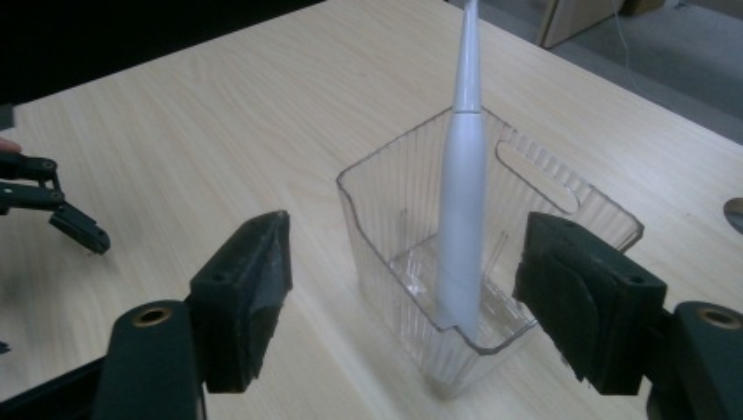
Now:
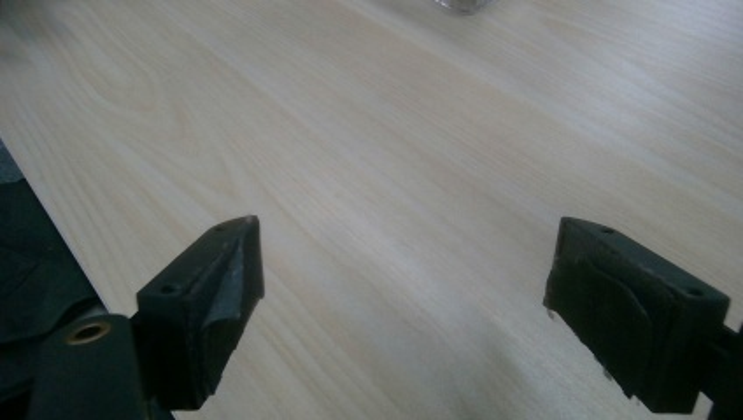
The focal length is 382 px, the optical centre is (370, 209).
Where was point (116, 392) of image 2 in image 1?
on the gripper
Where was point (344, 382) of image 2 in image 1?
out of view
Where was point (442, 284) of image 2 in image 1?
out of view
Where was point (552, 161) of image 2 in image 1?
out of view
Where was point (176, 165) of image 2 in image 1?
out of view
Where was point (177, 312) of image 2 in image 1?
on the gripper
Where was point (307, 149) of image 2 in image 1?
out of view
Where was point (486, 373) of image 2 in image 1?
out of view
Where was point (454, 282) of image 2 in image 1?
out of view
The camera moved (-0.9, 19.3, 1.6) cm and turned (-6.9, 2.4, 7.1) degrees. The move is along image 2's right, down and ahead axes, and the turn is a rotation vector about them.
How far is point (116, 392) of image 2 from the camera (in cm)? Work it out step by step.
Same point in image 1: it moves with the camera, so can't triangulate
Depth by eye: about 5.0 cm
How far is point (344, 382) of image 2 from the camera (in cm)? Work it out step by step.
Same point in image 1: out of view, so can't triangulate
Depth by eye: about 12.7 cm
